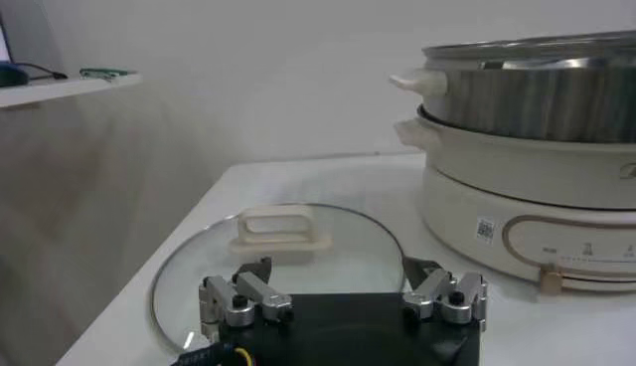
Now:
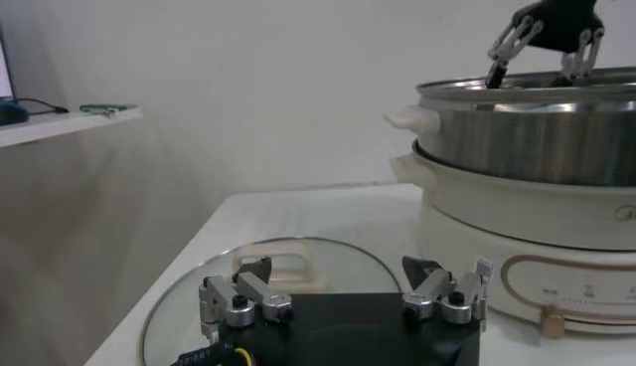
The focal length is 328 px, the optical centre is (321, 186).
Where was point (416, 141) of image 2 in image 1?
[422, 106]
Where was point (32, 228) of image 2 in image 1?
[38, 196]
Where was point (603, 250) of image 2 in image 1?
[605, 209]
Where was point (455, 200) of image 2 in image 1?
[459, 162]
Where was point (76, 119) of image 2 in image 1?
[76, 83]
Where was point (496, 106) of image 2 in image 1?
[504, 64]
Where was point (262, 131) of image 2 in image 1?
[265, 99]
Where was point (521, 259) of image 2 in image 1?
[522, 219]
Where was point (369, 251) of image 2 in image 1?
[371, 216]
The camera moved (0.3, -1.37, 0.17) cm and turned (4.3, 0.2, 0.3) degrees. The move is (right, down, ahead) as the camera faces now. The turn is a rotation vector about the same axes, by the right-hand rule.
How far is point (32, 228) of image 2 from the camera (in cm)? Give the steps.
In image 1: (38, 196)
Lens distortion: small
Without the rotation = (38, 196) rotated by (-4.3, -0.2, -0.3) degrees = (35, 222)
Shift in y = 222 − 228 = -6 px, too small to triangulate
Depth by eye ≈ 80.4 cm
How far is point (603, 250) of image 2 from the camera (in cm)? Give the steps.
In image 1: (605, 209)
Lens distortion: small
Without the rotation = (605, 209) rotated by (-4.3, -0.2, -0.3) degrees = (605, 232)
Shift in y = 232 − 250 = -18 px
Pixels from centre = 232 − 186 = 46 px
Depth = (focal length × move down − pixels from centre × move ahead) ÷ shift = (328 × (-1.37) − 46 × 0.17) ÷ (-18) = (-449.36 − 7.82) ÷ (-18) = -457.18 ÷ (-18) = 25.4 cm
